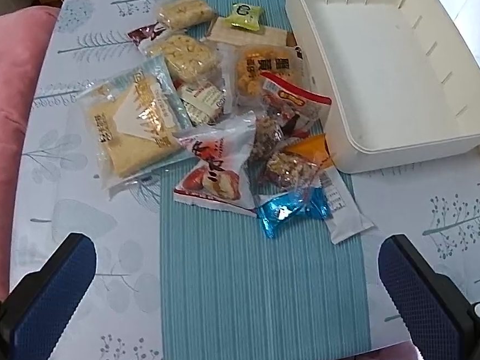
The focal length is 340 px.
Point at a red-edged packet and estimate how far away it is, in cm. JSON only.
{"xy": [218, 184], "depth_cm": 34.6}
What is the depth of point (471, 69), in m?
0.398
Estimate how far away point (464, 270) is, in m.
0.350
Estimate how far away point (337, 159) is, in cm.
38.8
